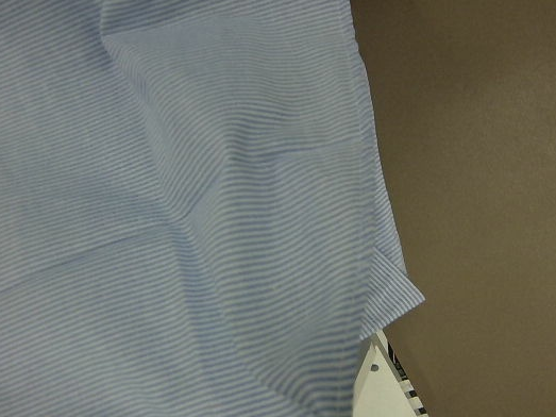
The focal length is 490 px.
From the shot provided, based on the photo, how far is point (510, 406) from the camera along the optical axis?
37.2 cm

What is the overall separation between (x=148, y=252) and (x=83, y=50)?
0.332ft

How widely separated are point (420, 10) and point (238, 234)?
0.531ft

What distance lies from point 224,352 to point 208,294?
1.01 inches

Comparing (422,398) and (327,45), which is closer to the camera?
(327,45)

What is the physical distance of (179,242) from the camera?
0.739 ft

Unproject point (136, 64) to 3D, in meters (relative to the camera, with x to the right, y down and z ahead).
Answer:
(-0.063, -0.065, 0.220)

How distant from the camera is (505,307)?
1.093 ft

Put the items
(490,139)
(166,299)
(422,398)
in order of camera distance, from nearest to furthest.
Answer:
(166,299) → (490,139) → (422,398)

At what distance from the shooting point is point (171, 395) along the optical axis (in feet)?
0.722

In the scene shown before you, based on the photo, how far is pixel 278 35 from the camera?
0.695 ft

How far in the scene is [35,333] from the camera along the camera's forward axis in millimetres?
233

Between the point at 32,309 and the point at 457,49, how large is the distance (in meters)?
0.253

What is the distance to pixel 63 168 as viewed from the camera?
0.241 m

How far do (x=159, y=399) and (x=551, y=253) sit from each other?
250mm

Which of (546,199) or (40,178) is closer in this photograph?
(40,178)

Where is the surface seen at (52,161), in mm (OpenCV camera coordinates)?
(-110, -23, 242)

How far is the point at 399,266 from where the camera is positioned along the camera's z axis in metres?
0.239

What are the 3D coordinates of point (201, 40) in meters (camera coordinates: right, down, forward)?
(-0.033, -0.073, 0.214)

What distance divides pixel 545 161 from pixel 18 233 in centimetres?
28.8

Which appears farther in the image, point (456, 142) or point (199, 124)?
point (456, 142)

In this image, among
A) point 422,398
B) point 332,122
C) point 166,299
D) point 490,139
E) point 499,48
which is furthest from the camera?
point 422,398

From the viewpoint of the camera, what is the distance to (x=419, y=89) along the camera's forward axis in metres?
0.274
